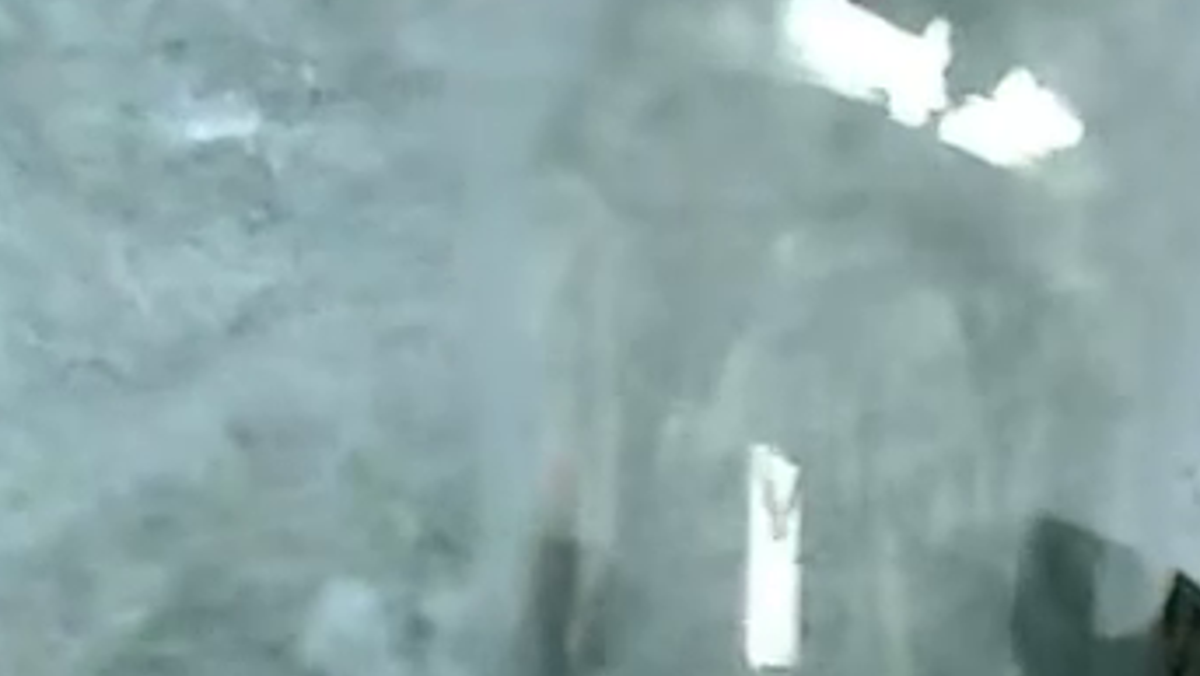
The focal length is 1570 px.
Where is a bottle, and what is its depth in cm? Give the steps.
Position in the image: (869, 169)
Endpoints: (555, 271), (1184, 303)
Span in pixels = sqrt((1184 - 555)**2 + (303 - 271)**2) = 630 px
Real span ~ 4.3 cm
Depth = focal length * real span / span in pixels = 1570 * 4.3 / 630 = 10.7 cm
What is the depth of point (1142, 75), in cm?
10.3
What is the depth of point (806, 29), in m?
0.098
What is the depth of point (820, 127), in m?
0.100
